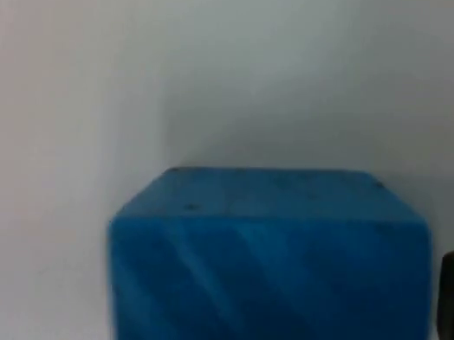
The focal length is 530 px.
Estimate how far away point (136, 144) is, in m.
0.132
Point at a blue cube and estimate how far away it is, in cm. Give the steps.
Location: (269, 257)
Edges: (108, 253), (431, 253)
Size in the image = 431 − 108 = 323 px
True size ≈ 5.0 cm
Depth = focal length × true size / size in the image = 530 × 5.0 / 323 = 8.2 cm
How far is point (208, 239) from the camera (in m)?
0.082
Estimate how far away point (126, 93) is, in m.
0.131
